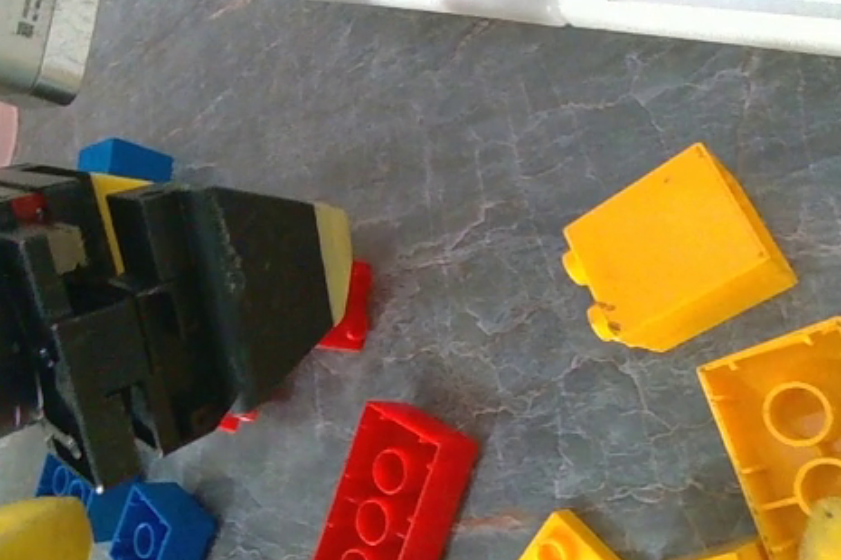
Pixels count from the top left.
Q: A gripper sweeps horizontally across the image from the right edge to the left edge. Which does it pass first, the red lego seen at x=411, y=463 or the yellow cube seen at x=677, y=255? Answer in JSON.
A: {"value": "the yellow cube"}
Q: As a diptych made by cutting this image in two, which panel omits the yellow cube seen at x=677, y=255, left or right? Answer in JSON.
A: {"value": "left"}
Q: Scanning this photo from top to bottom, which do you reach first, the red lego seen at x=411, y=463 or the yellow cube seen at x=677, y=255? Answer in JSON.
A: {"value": "the yellow cube"}
